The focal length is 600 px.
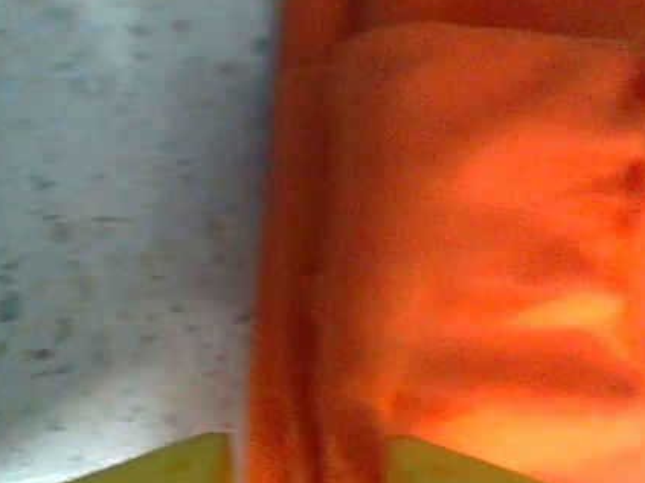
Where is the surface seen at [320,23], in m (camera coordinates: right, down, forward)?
(0.000, -0.040, 0.110)

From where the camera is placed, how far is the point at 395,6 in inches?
4.50

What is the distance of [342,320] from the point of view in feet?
0.34

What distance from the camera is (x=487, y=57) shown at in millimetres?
113

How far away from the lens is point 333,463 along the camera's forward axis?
0.10 m

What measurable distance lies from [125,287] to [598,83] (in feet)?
0.34

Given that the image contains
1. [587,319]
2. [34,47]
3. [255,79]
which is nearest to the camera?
[34,47]

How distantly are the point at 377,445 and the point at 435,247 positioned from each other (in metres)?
0.04

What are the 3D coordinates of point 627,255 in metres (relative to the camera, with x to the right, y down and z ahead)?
(0.069, 0.003, 0.136)

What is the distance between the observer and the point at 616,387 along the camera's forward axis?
13.7 cm

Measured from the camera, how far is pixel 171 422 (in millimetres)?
112

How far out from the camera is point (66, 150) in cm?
9.2

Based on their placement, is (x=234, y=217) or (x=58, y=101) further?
(x=234, y=217)

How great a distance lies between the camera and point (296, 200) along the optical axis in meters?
0.11

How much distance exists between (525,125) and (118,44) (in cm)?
7.6

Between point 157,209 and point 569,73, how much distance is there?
86 mm

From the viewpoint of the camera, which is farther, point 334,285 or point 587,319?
point 587,319

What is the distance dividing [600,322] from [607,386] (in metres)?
0.01

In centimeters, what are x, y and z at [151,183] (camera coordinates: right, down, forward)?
(-3.0, -1.0, 10.2)

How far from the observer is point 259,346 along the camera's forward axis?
117 mm

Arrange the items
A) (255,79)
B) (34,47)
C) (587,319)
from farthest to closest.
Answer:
(587,319) > (255,79) > (34,47)

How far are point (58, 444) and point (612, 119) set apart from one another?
0.13 m
